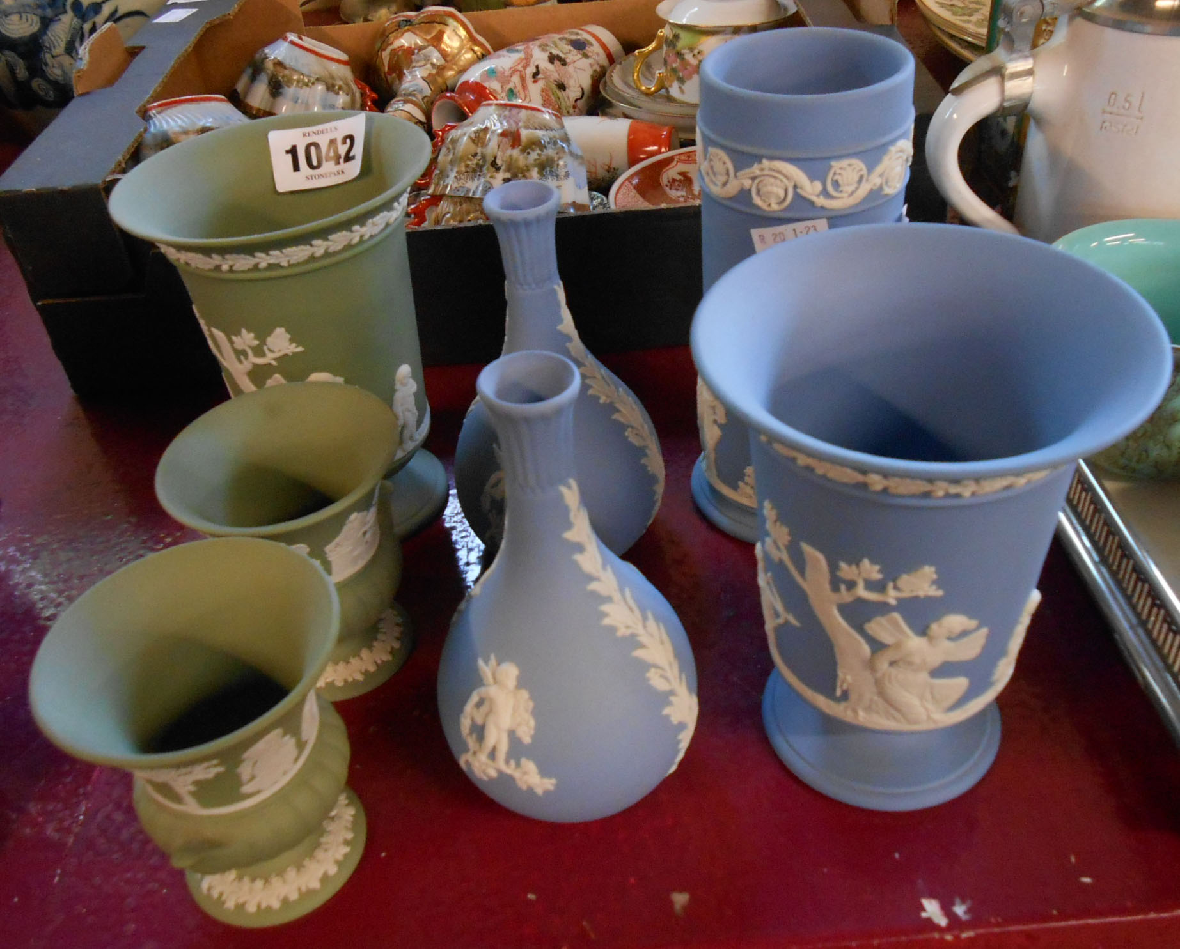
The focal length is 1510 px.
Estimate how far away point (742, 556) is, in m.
0.596
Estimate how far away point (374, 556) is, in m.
0.520
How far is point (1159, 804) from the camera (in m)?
0.495
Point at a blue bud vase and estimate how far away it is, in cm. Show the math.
Location: (558, 631)
Opposite edges: (523, 351), (583, 818)
Size in pixels = sqrt((583 - 523)^2 + (818 - 351)^2) = 471 px
True size: about 14.6 cm
Distance = focal length * true size / size in pixels = 1510 * 14.6 / 471 = 46.8 cm
